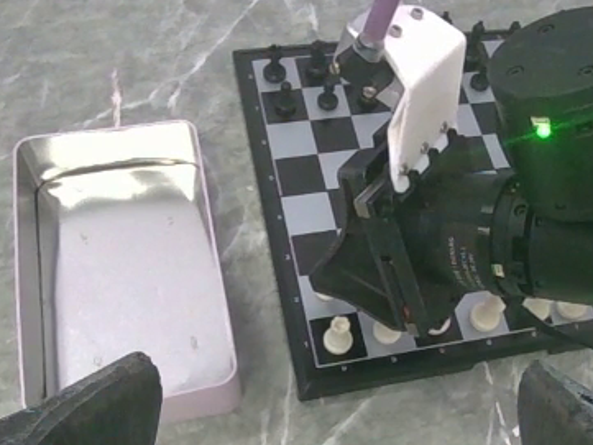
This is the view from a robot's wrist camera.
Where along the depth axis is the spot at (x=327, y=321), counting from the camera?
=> About 44.9 cm.
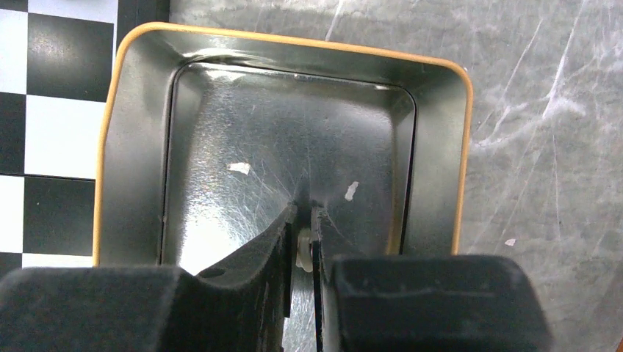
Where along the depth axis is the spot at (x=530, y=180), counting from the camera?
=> About 16.6 cm.
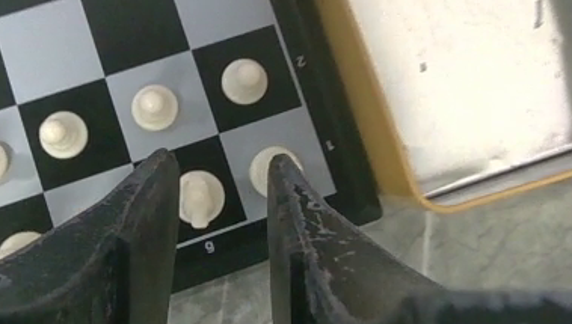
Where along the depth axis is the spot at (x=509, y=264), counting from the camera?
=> About 26.1 cm.
